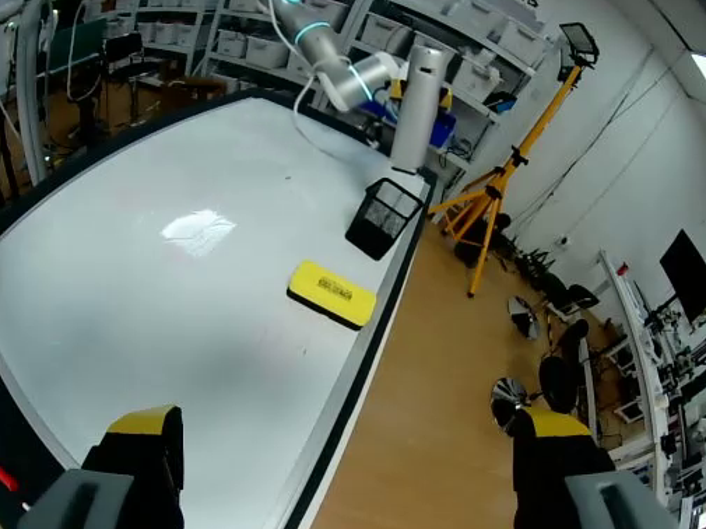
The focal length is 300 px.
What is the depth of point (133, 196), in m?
0.37
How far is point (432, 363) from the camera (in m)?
1.40
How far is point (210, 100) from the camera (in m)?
0.64
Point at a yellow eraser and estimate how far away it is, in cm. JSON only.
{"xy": [323, 291], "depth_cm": 36.5}
